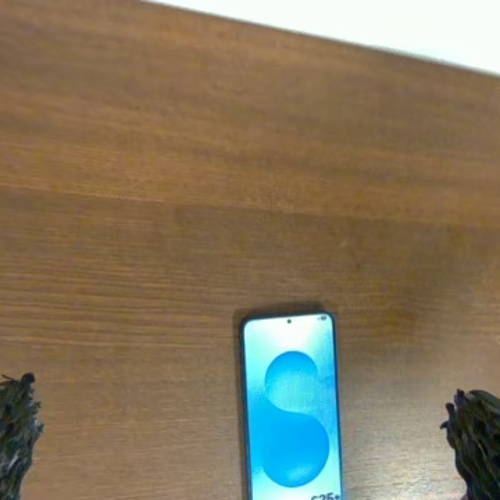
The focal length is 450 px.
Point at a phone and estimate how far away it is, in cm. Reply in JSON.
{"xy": [289, 356], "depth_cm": 34.2}
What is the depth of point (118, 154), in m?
0.323
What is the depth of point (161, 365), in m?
0.324
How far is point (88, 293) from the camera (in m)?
0.312
